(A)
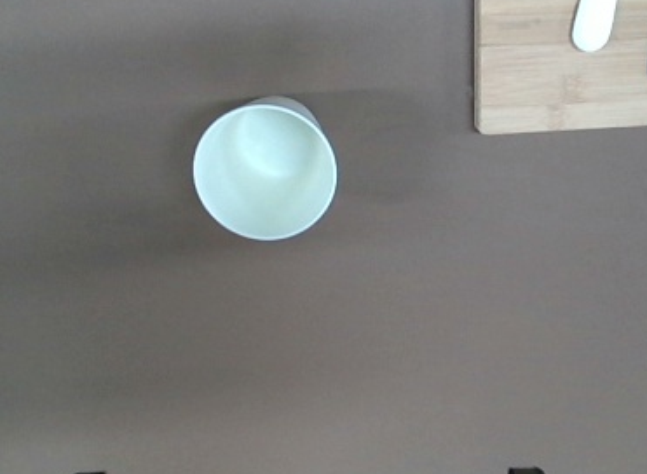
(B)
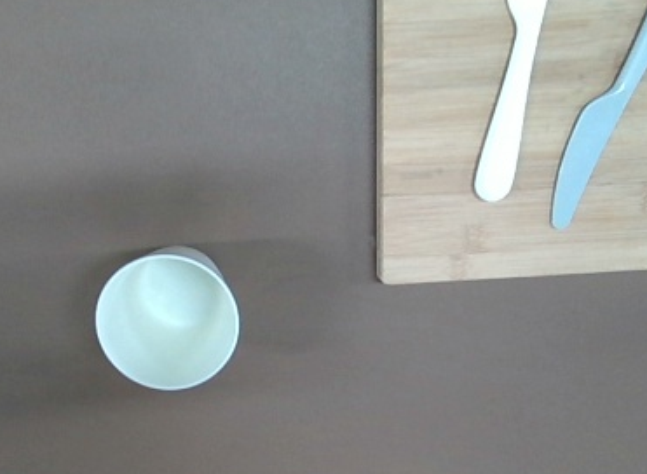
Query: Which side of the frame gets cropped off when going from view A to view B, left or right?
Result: left
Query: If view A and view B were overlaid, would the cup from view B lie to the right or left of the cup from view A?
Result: left
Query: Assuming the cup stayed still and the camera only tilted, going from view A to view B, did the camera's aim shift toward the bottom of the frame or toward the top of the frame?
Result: toward the top of the frame
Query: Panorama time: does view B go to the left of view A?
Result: no
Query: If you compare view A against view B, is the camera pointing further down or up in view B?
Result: up
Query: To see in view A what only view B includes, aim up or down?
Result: up
